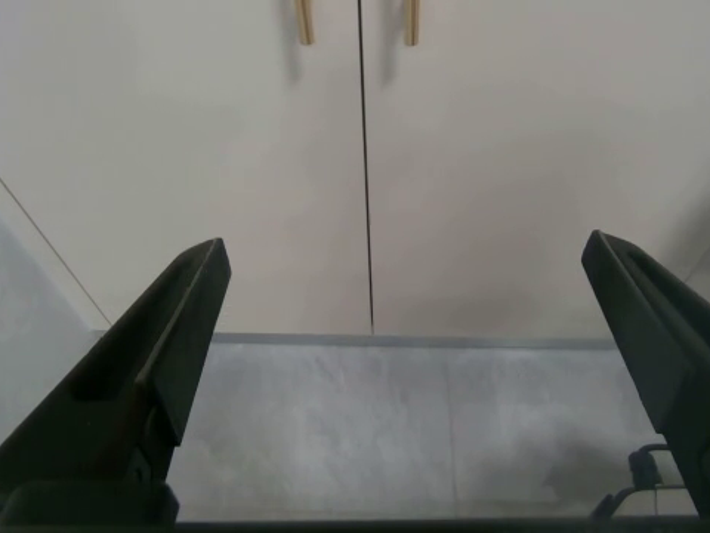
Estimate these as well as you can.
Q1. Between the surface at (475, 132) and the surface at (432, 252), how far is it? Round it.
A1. 16cm

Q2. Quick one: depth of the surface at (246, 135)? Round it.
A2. It's roughly 45cm from the lens.

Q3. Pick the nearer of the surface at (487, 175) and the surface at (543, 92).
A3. The closer one is the surface at (543, 92).

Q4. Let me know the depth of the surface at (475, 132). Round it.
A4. Its depth is about 44cm.

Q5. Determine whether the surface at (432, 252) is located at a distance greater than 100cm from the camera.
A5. no

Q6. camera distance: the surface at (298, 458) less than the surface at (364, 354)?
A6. yes

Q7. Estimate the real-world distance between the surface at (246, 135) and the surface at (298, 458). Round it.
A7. I'd say 45cm.

